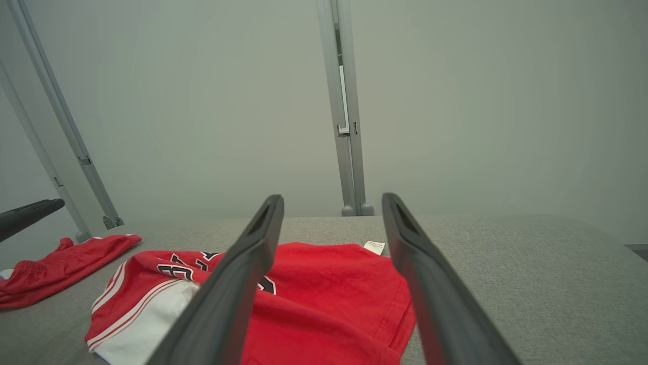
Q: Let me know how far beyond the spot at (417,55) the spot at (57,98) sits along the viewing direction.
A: 16.7 cm
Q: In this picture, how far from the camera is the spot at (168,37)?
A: 62.6 cm
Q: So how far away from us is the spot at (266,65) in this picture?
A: 62.4 cm
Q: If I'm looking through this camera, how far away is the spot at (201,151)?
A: 73.8 cm
